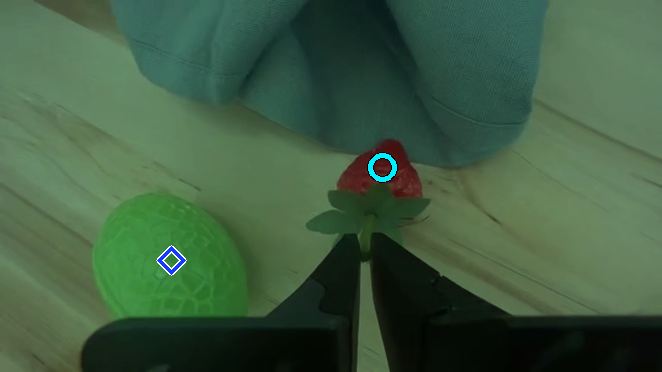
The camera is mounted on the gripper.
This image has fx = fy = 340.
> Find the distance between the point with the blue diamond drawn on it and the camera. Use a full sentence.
The distance between the lens and the point with the blue diamond drawn on it is 4.5 in.
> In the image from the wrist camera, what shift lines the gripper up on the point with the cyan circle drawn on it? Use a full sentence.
To point right at the point with the cyan circle drawn on it, I need to shift 0.3 in right and 0.8 in up.
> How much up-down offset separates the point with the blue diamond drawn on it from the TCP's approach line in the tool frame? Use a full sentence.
In the tool frame, the point with the blue diamond drawn on it's up/down displacement from the approach line is 0.3 in down.
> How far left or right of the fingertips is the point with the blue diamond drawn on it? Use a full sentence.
The left/right displacement of the point with the blue diamond drawn on it relative to the tool tip is 2.6 in left.
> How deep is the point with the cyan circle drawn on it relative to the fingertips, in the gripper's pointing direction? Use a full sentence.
The forward offset of the point with the cyan circle drawn on it from the gripper's fingertips along the gripper's axis is 0.8 in.
